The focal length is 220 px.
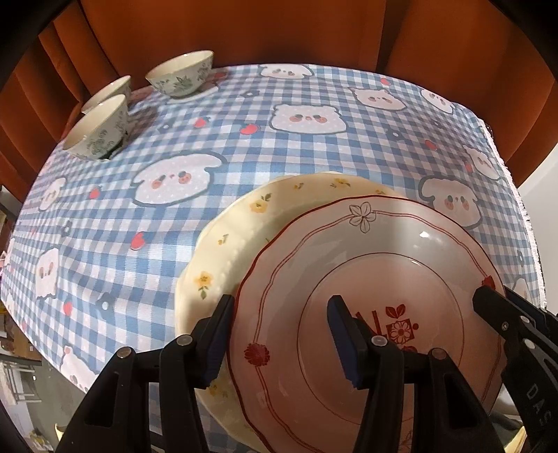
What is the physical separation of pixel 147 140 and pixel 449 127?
0.523 m

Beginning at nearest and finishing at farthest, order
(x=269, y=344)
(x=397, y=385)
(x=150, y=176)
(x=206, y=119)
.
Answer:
1. (x=397, y=385)
2. (x=269, y=344)
3. (x=150, y=176)
4. (x=206, y=119)

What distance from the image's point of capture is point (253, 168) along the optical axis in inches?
8.29

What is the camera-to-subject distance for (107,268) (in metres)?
0.167

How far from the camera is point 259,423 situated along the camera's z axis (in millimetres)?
76

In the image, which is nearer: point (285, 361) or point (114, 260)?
point (285, 361)

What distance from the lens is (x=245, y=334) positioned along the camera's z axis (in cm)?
9.9

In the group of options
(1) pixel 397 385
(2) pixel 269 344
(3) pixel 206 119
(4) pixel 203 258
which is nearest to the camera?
(1) pixel 397 385

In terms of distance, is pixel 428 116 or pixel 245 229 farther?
pixel 428 116

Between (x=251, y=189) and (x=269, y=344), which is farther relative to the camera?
(x=251, y=189)

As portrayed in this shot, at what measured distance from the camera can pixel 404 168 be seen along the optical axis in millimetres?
215

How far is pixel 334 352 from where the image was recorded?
0.110 metres

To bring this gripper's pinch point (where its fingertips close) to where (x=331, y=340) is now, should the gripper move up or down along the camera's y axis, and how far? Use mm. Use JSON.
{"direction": "down", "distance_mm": 21}

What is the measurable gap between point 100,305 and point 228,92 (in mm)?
356

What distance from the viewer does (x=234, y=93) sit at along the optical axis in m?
0.285

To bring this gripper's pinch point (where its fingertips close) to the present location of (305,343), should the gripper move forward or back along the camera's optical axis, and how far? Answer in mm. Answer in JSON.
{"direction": "back", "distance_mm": 19}

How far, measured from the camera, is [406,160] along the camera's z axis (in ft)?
0.728

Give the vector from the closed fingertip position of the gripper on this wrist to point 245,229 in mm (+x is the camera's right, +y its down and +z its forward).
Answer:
(-22, -44, 4)

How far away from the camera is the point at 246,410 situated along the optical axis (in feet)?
0.259

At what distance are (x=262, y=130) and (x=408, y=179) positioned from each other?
0.608 feet

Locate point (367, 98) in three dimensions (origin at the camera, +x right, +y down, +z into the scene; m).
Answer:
(0.147, -0.249, 0.284)

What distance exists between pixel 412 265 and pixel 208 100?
35.9cm

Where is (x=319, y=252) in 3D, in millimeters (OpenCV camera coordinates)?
(22, 5, 125)

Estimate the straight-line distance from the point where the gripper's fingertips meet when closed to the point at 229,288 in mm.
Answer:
33

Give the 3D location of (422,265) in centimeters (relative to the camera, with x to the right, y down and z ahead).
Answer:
(9.7, 1.5, 12.5)

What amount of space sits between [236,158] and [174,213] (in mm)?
88

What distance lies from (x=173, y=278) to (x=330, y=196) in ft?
0.468
